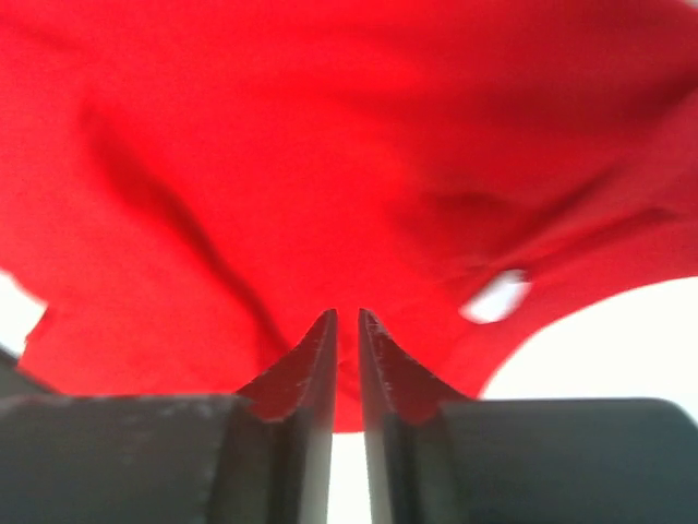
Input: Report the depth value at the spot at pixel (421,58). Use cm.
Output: 13.9 cm.
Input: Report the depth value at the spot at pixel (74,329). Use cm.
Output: 32.8 cm.
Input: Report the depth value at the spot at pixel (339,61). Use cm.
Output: 14.7 cm.
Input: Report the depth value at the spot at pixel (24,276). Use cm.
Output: 29.6 cm.
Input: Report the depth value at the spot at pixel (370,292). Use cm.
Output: 21.3 cm.
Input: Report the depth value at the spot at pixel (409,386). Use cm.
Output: 7.9 cm.
